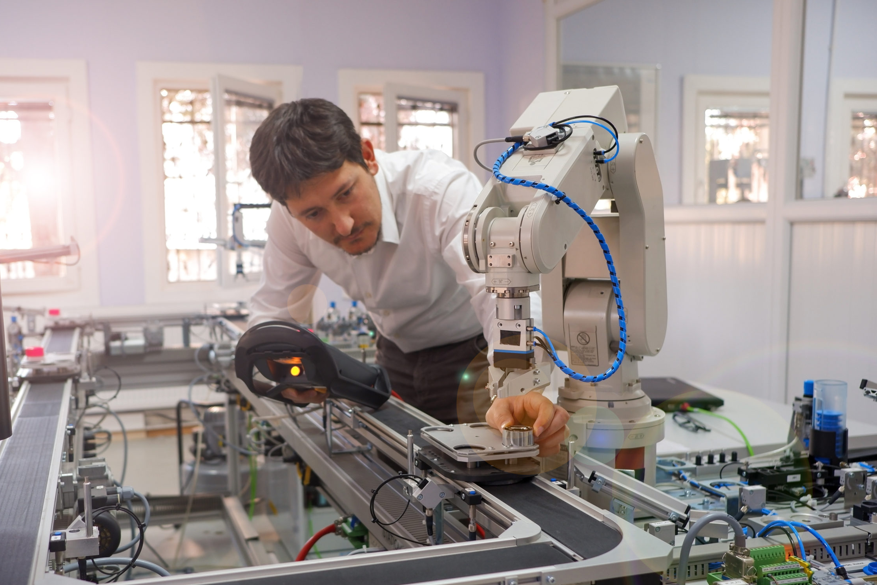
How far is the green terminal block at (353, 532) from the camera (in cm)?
139.8
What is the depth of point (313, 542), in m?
1.32
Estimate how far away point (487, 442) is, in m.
1.19
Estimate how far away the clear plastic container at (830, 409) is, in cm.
144.4
